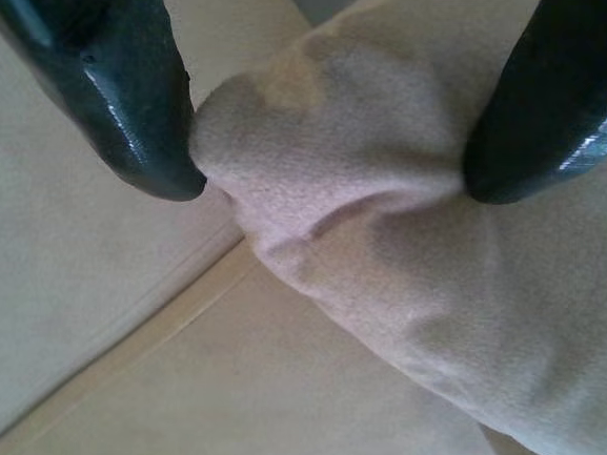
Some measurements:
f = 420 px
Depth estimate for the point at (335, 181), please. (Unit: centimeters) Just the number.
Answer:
8.0
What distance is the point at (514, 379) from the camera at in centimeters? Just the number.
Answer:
10.2
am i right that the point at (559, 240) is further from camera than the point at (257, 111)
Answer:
yes
